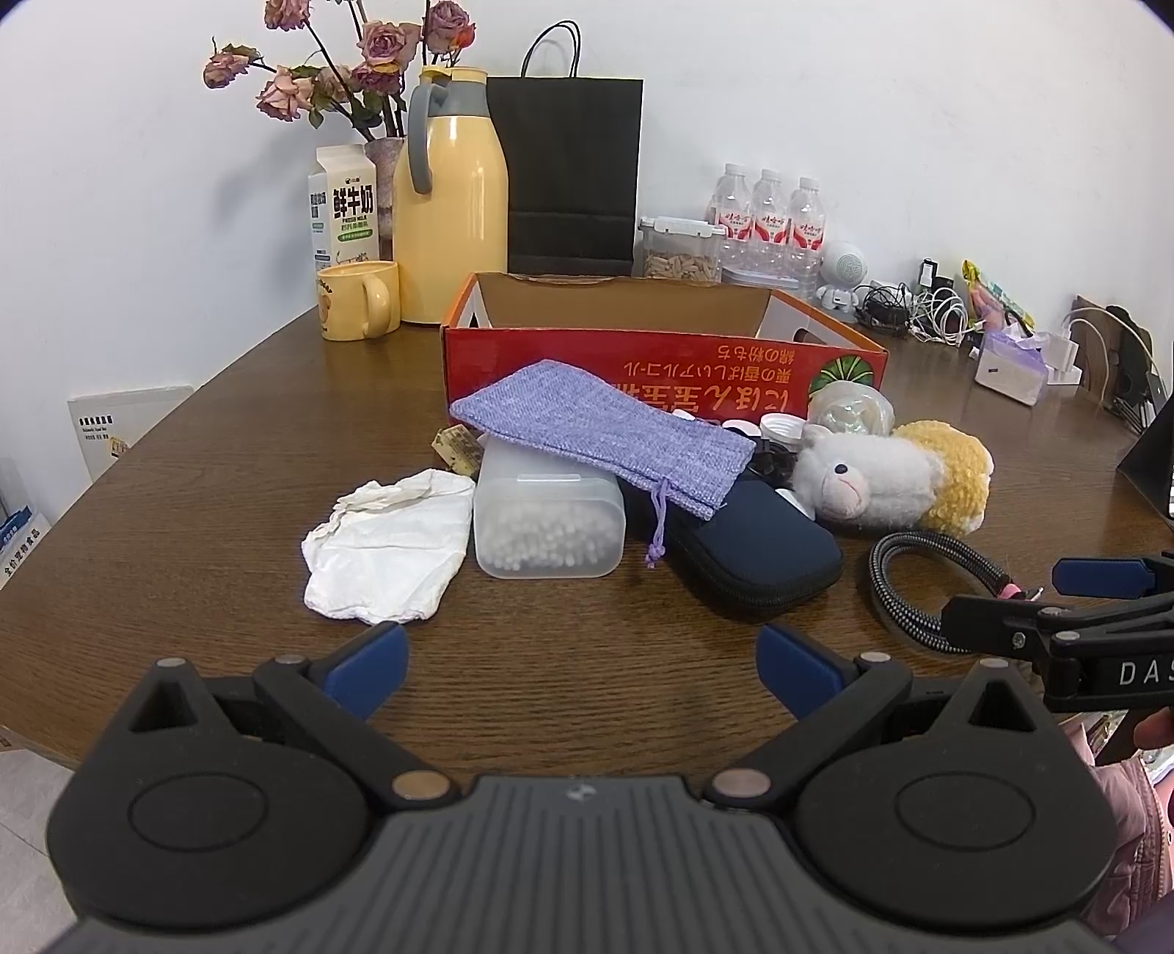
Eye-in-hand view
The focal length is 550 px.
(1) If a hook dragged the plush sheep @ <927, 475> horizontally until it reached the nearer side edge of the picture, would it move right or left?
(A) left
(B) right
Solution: B
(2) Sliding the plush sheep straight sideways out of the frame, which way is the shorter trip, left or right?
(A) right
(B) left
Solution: A
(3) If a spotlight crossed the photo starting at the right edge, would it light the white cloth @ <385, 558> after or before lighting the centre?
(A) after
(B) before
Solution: A
